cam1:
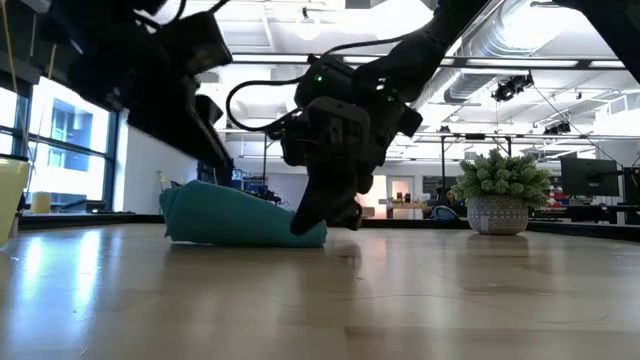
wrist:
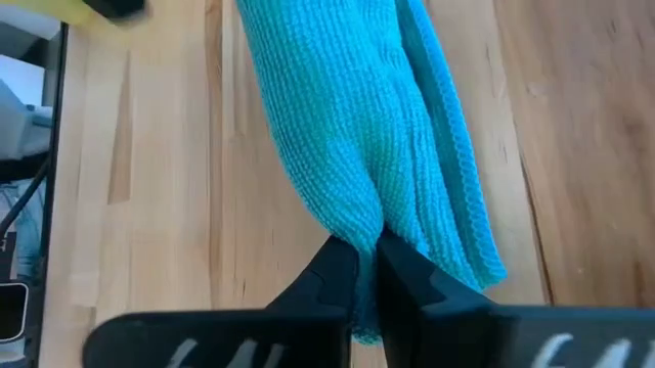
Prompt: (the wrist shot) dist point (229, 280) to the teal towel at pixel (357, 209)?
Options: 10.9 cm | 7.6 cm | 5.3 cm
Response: 7.6 cm

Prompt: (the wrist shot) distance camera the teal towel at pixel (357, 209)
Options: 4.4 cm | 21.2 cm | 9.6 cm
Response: 9.6 cm

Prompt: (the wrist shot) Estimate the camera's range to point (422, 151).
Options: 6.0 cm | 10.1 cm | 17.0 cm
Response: 10.1 cm

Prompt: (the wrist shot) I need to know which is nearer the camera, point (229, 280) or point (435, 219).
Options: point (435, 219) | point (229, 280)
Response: point (435, 219)

